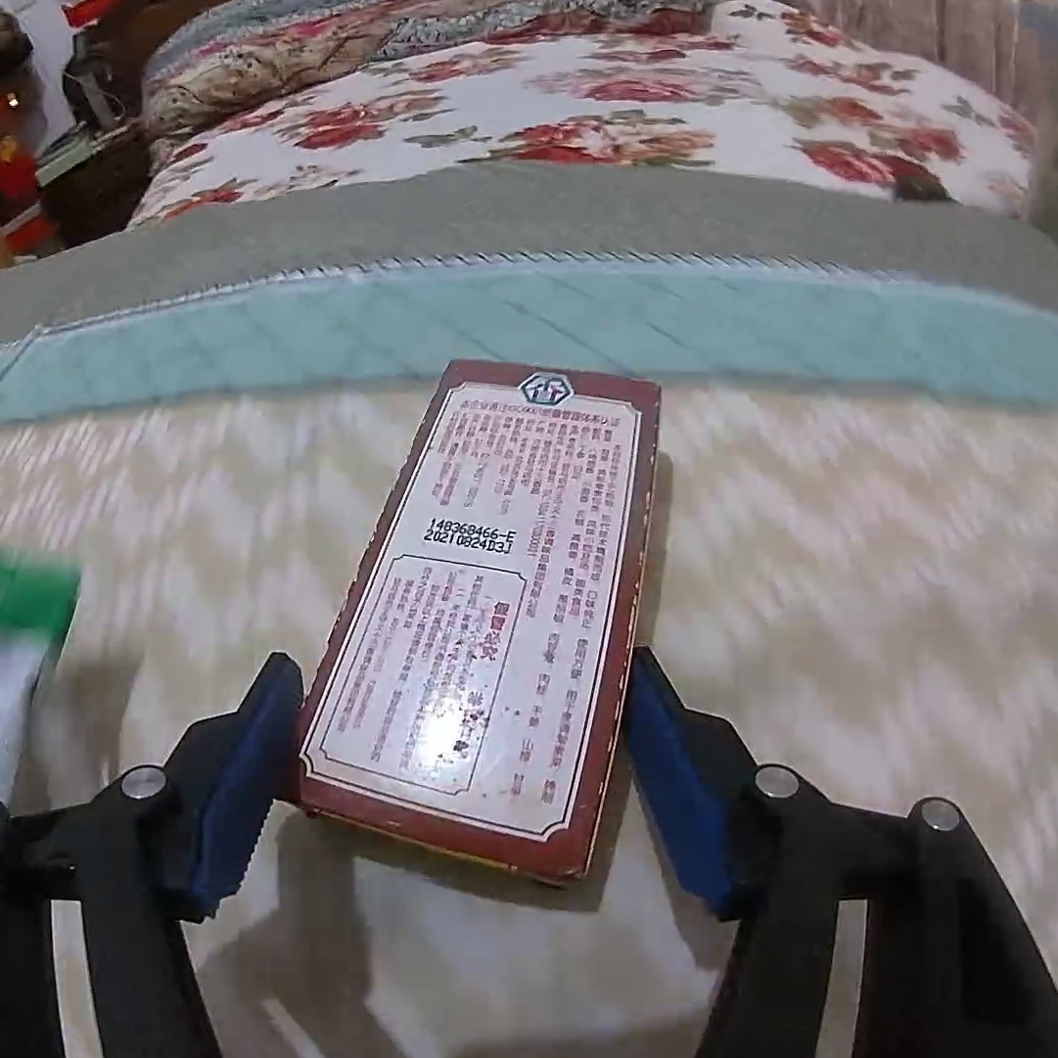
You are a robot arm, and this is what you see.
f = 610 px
Q1. What does the flat dark-red box at (x=486, y=598) measure across? No need to be exact. Reply in plain English.
A1. Something like 55 mm.

Q2. I want the one farther from the camera, the floral quilt at (x=556, y=116) or the flat dark-red box at (x=486, y=598). Reply in plain English.
A2. The floral quilt, by depth.

